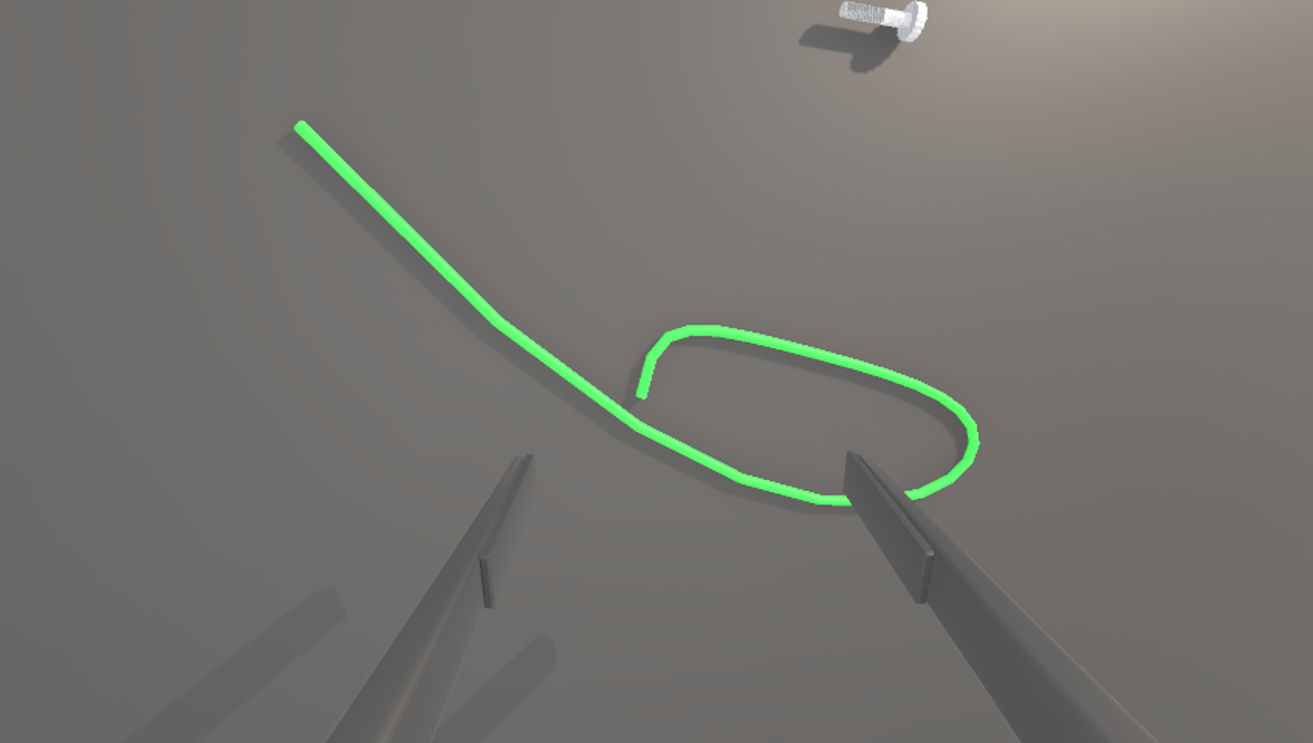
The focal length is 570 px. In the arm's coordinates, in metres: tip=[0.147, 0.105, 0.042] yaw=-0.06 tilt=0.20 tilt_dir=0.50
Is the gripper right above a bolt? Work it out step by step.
Bolt: pixel (889, 17)
Where the gripper would land: (662, 429)
Error right in the image: about 0.062 m
Error up in the image: about 0.115 m
Image right, in the arm's axes = (cos(yaw), sin(yaw)) = (cos(-0.06), sin(-0.06)) = (0.998, -0.060)
Image up, in the arm's axes = (-sin(yaw), cos(yaw)) = (0.060, 0.998)
Move = error right * image right + error up * image up = 0.062 * (0.998, -0.060) + 0.115 * (0.060, 0.998) = (0.069, 0.111) m
Goal = tip + move = (0.147, 0.105) + (0.069, 0.111) = (0.216, 0.216) m
Length of the move = sqrt(0.069^2 + 0.111^2) = 0.131 m
Lined up (within 0.02 m)? 0.131 >= 0.02, so no
